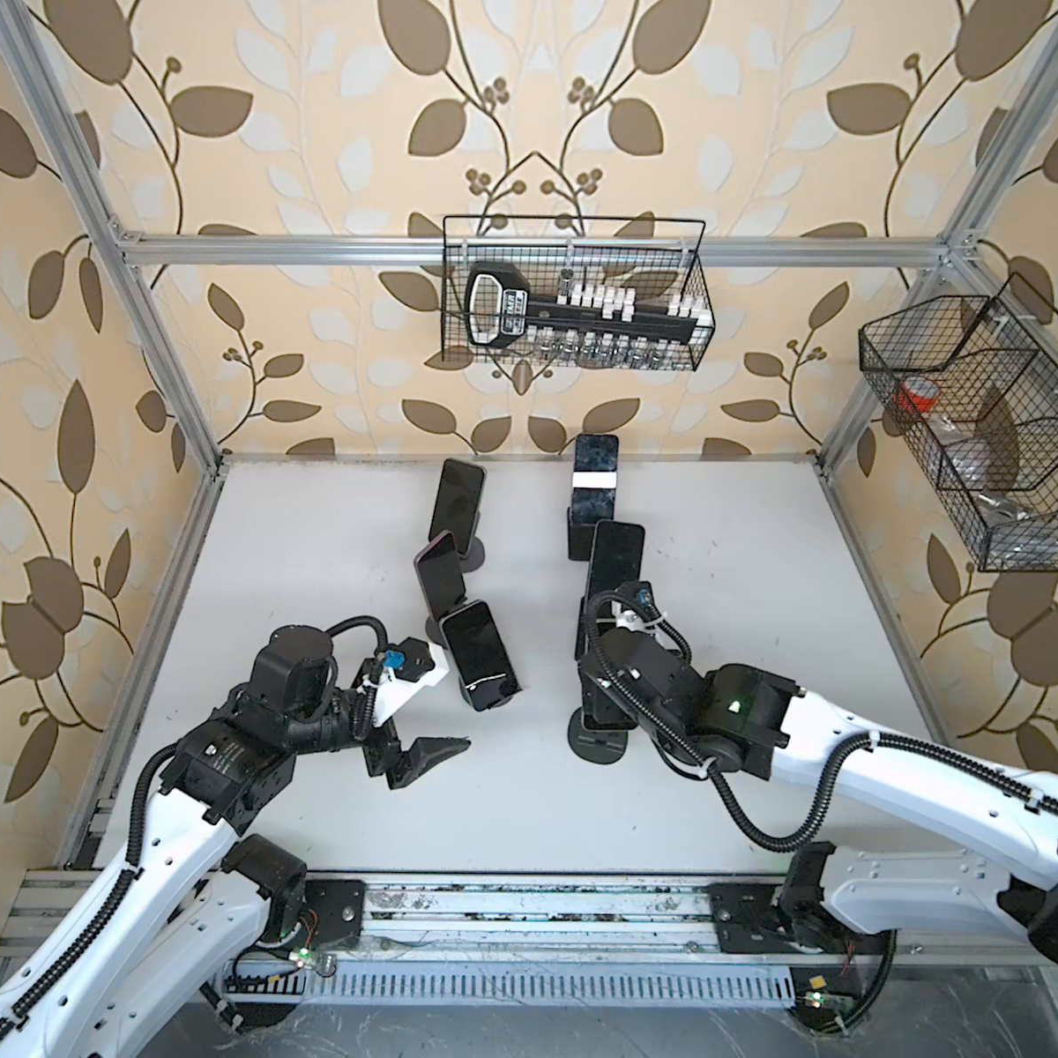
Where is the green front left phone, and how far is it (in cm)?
(481, 659), 87.2 cm
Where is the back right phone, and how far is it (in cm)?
(596, 458), 103.3 cm
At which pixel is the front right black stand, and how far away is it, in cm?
(592, 745), 84.1 cm
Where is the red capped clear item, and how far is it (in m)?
(918, 394), 0.894 m
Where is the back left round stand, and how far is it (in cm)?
(473, 559), 107.5 cm
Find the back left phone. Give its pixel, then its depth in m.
(459, 490), 1.014 m
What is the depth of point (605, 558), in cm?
92.4
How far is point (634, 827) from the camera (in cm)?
82.0
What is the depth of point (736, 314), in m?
1.03
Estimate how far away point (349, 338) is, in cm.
107.0
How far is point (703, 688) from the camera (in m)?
0.58
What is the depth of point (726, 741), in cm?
51.7
